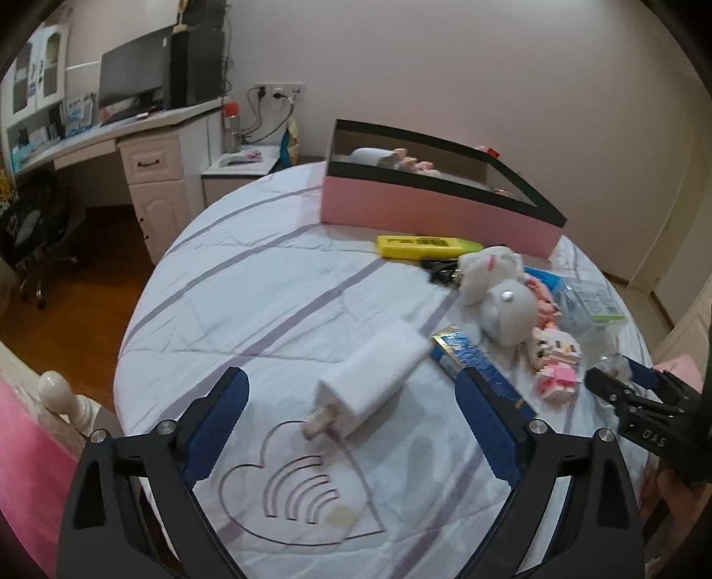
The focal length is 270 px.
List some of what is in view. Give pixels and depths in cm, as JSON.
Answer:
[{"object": "bed", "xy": [275, 285], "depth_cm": 17.5}, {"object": "white block", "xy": [374, 379], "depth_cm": 10.3}]

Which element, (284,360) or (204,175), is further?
(204,175)

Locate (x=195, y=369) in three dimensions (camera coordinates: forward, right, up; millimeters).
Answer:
(123, -80, -40)

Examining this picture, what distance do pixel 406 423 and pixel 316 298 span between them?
0.09 metres

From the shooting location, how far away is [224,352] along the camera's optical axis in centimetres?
13.4

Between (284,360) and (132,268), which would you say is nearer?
(284,360)

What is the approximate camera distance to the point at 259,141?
1.19 meters

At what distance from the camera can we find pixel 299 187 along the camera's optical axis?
0.29 metres

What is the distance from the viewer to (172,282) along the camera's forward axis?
0.16 m

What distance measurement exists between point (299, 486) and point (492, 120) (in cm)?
160.4

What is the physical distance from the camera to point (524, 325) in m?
0.15

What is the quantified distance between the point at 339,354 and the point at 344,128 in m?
0.37

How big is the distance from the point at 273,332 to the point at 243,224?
0.387 ft

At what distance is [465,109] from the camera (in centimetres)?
106.8

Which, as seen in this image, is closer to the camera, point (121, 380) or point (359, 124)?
point (121, 380)

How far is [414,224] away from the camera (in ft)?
0.80

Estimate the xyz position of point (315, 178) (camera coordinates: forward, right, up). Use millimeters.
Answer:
(312, -40, 140)

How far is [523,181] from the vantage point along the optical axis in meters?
0.31
